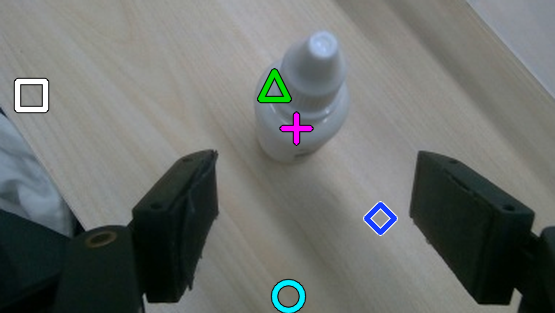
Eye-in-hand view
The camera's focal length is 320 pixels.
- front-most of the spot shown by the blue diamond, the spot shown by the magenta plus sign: The spot shown by the magenta plus sign.
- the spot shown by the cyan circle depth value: 0.14 m.
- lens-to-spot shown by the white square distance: 0.14 m.
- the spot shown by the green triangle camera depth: 0.09 m.
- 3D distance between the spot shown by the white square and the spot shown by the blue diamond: 0.17 m.
